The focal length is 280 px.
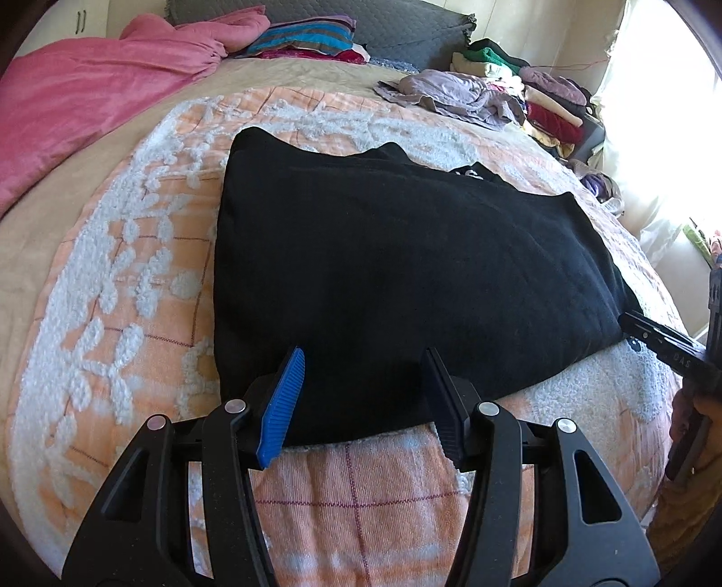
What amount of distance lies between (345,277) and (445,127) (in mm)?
509

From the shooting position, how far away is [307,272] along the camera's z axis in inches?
5.28

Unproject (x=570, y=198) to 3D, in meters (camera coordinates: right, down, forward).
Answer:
(0.300, -0.128, 0.299)

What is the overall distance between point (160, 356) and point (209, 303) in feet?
0.139

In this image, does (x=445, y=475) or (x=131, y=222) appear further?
(x=131, y=222)

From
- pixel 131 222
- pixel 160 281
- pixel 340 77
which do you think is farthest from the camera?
pixel 340 77

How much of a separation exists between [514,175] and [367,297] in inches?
16.49

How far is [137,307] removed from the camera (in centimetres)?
12.5

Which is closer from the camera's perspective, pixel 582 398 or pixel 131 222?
pixel 582 398

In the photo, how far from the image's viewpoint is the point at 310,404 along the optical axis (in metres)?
0.105

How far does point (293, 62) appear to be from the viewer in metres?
0.895

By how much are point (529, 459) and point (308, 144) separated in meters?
0.332

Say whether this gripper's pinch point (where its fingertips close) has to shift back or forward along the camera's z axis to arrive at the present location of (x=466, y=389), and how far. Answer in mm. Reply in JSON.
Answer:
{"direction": "back", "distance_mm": 47}

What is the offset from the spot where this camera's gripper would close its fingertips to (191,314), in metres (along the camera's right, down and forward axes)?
(-0.093, -0.020, 0.002)

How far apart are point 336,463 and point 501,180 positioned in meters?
0.351

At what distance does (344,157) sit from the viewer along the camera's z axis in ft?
0.746

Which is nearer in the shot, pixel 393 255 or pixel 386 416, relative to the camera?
pixel 386 416

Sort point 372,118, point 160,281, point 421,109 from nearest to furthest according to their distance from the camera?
1. point 160,281
2. point 372,118
3. point 421,109

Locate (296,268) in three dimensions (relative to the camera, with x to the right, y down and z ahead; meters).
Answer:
(-0.031, -0.009, 0.134)

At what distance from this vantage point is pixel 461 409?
0.243 ft

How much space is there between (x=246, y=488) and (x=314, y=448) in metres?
0.062

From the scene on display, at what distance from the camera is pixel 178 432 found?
6.4 centimetres

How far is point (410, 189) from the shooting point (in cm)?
20.2

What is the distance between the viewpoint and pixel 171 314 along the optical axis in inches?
5.08

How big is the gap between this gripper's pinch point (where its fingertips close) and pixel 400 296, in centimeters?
3.7

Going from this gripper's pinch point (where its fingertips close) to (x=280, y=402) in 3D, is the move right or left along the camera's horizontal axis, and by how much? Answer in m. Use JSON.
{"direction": "left", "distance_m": 0.025}

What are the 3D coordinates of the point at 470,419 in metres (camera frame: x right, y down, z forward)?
(0.032, 0.038, 0.070)
